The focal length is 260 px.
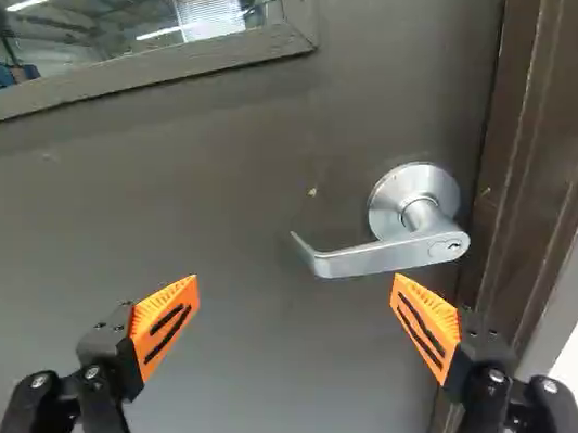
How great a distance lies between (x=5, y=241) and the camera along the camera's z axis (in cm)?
25.1

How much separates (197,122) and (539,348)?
34.7 cm

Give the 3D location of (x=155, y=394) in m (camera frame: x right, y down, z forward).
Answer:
(-0.191, 0.255, 0.360)

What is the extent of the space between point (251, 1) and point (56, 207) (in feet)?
0.802

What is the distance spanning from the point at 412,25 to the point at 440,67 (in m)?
0.038

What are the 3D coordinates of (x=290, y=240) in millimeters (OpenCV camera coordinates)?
(1, 25, 263)

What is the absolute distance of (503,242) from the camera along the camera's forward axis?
218 mm

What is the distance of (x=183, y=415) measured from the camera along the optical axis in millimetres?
381

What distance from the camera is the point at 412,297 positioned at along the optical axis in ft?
0.502

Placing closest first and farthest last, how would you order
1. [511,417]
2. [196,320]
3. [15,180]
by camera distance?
[511,417]
[15,180]
[196,320]

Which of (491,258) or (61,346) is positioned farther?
(61,346)

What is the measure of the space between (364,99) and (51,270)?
351 mm

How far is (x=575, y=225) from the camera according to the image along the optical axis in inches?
6.30

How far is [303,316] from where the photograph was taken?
30.6cm

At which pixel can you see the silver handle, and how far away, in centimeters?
(395, 253), 19.6 centimeters

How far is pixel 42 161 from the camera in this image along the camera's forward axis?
221 mm

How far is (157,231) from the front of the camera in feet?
0.832

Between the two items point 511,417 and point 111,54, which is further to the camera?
point 111,54
